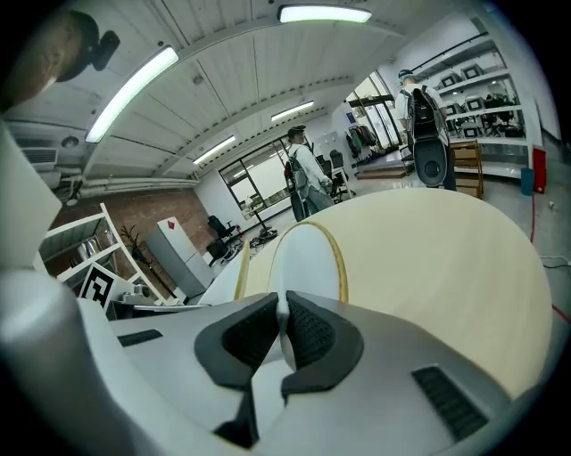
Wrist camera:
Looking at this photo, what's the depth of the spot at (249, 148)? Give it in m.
4.30 m
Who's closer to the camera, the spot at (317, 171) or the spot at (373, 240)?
the spot at (373, 240)
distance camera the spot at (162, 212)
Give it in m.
2.59 m
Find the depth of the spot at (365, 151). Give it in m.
4.45 m
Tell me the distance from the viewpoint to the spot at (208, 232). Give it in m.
4.17 m
